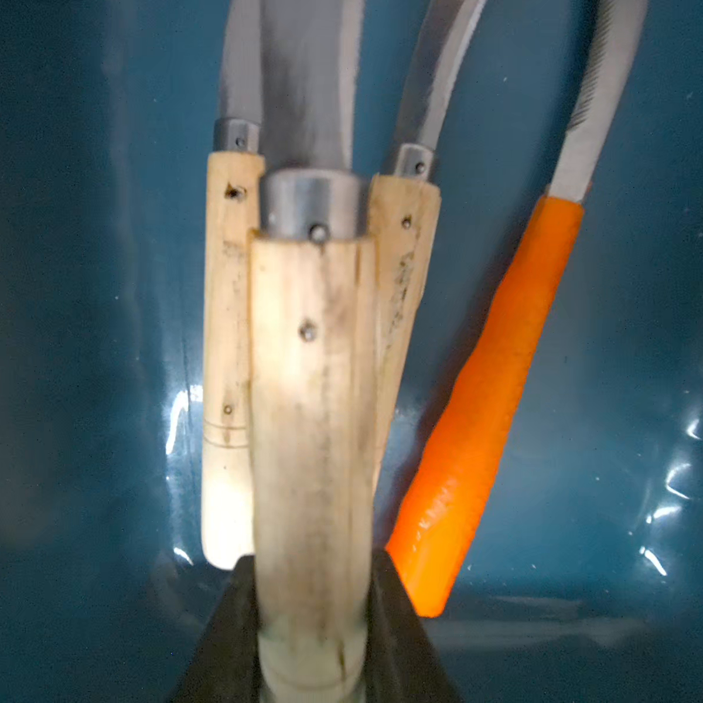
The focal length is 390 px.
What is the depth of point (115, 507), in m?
0.137
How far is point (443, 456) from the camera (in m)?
0.139
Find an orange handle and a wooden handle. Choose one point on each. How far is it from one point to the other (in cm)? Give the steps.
Orange handle: pixel (450, 489), depth: about 13.8 cm
Wooden handle: pixel (235, 169), depth: about 11.3 cm
Gap in the image plane: about 11.7 cm
Depth gap = 13.8 - 11.3 = 2.5 cm
Total distance = sqrt(gap in the image plane^2 + depth gap^2) = sqrt(11.7^2 + 2.5^2) = 12.0 cm
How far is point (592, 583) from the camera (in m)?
0.167
